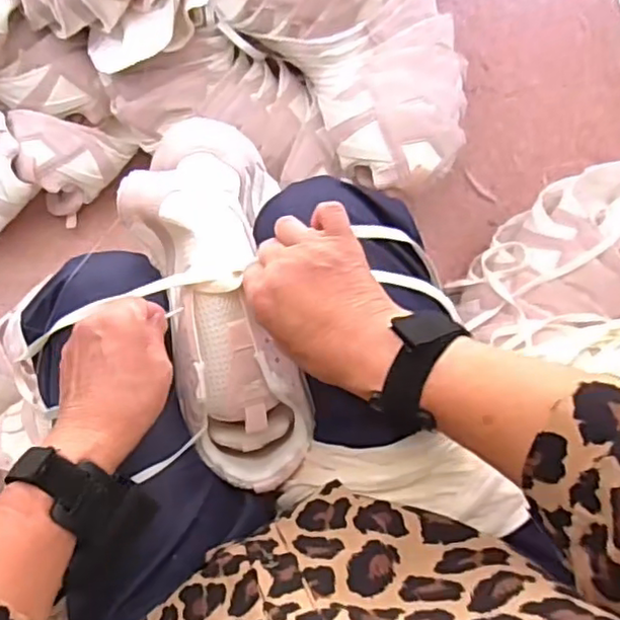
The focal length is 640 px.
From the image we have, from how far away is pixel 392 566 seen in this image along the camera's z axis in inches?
13.15

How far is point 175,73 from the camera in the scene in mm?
763

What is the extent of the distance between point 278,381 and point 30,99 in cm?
56.1

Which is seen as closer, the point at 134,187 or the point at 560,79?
the point at 134,187

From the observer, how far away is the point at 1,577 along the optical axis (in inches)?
10.42

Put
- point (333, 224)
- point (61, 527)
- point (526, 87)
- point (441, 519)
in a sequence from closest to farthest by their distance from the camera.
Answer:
1. point (61, 527)
2. point (441, 519)
3. point (333, 224)
4. point (526, 87)

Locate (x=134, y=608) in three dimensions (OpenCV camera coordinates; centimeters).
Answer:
(-11.7, 19.9, 39.7)

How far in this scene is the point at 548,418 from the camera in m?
0.30

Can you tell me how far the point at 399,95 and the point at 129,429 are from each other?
520 millimetres

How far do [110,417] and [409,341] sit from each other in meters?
0.16

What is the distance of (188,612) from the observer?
34.0 centimetres

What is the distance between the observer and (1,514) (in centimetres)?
28.9

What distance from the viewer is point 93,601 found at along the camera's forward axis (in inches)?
15.64

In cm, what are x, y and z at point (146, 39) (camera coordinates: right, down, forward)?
(-18.7, -29.9, 72.9)

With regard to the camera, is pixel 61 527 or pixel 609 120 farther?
pixel 609 120

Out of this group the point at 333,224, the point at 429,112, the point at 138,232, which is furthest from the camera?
the point at 429,112

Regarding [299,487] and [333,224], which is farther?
[299,487]

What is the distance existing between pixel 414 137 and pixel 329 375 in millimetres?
427

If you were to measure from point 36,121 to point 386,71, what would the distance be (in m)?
0.42

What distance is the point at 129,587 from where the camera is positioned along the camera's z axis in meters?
0.39

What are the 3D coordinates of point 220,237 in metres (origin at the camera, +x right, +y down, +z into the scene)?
(-0.064, -0.049, 0.447)

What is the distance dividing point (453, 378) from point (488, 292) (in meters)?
0.48

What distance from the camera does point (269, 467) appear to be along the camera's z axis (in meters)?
0.47
